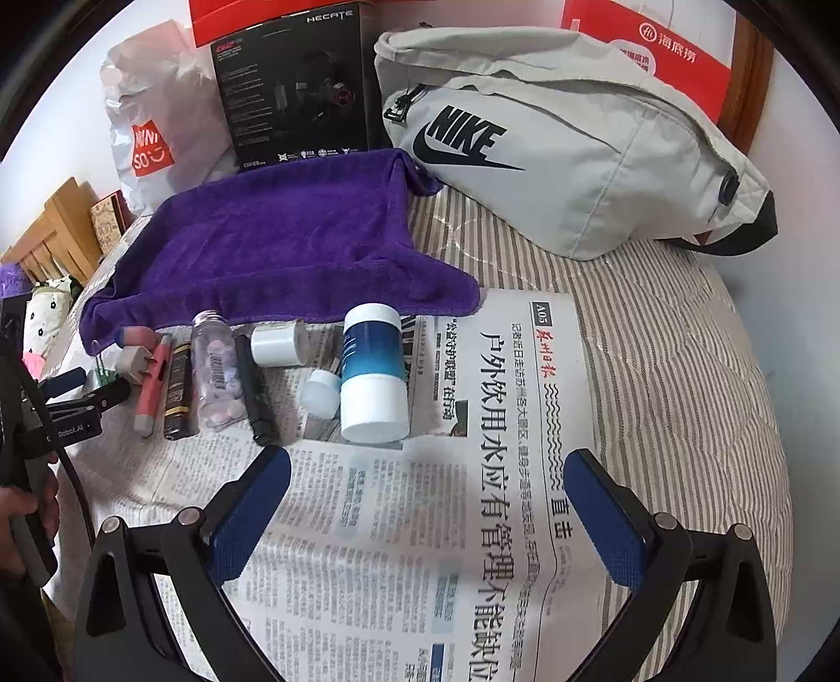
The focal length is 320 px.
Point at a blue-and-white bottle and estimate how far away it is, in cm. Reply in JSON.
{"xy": [374, 368], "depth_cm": 16.6}
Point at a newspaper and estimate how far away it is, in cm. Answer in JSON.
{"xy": [473, 525], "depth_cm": 14.7}
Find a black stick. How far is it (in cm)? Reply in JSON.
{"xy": [256, 391], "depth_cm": 17.3}
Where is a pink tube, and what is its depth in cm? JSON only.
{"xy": [153, 386], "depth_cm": 18.2}
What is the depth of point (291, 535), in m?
0.136
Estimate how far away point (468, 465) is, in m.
0.170
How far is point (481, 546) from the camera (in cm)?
13.8
